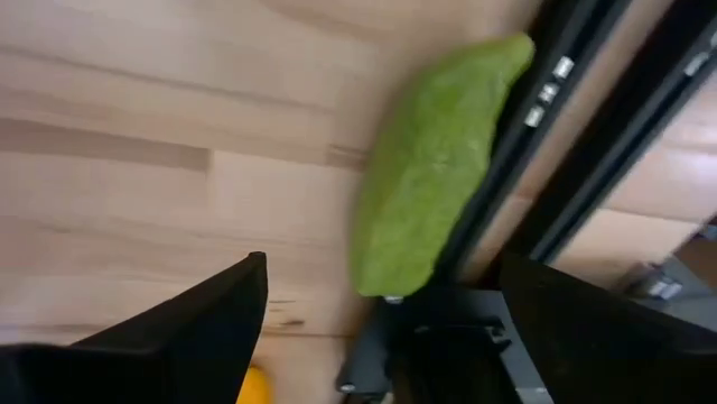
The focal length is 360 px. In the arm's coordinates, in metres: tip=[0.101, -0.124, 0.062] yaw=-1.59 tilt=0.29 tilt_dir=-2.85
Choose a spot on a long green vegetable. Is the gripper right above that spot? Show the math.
Long green vegetable: at (431, 168)
Going straight down, the gripper lands at: (363, 145)
Error right in the picture ≈ 0.023 m
Error up in the picture ≈ 0.007 m (measured in the arm's xy plane; from this camera angle, the point appears below the landing spot)
Picture right, in the arm's axes = (cos(yaw), sin(yaw)) = (cos(-1.59), sin(-1.59)) = (-0.019, -1.000)
Picture up, in the arm's axes = (-sin(yaw), cos(yaw)) = (1.000, -0.019)
Move = error right × picture right + error up × picture up = 0.023 × (-0.019, -1.000) + 0.007 × (1.000, -0.019) = (0.007, -0.023) m
Goal = tip + move = (0.101, -0.124) + (0.007, -0.023) = (0.108, -0.147) m
Length of the move = √(0.007² + (-0.023)²) = 0.024 m
Lined up (within 0.02 m)? 0.024 ≥ 0.02, so no
